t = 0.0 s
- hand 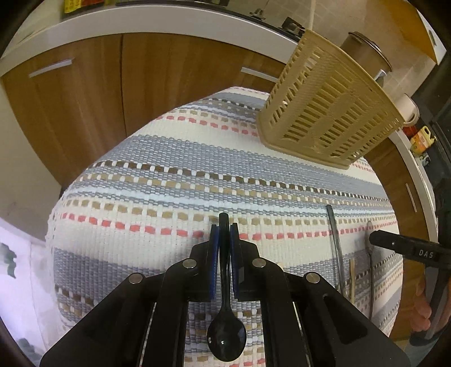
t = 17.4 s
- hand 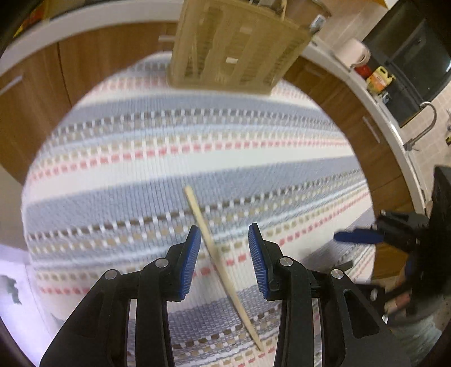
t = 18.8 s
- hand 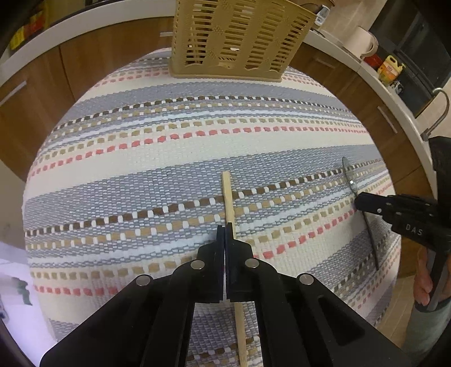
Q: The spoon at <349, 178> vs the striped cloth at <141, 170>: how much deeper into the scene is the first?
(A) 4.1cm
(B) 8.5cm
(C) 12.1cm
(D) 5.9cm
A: D
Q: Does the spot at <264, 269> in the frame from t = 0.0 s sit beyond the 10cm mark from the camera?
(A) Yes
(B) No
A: B
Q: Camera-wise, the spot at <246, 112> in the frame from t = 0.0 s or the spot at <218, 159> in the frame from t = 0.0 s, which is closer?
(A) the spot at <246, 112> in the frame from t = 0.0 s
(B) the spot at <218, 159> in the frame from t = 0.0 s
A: B
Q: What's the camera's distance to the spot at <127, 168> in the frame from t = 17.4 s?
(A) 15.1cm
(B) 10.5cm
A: A
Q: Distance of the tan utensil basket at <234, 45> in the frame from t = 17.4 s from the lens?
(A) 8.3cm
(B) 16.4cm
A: B
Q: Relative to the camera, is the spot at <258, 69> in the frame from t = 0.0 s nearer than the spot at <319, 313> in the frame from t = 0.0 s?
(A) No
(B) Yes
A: A
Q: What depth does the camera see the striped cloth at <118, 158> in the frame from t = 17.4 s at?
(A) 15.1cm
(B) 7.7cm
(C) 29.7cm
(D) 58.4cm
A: A
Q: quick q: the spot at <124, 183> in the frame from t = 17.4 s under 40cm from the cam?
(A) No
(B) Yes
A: B
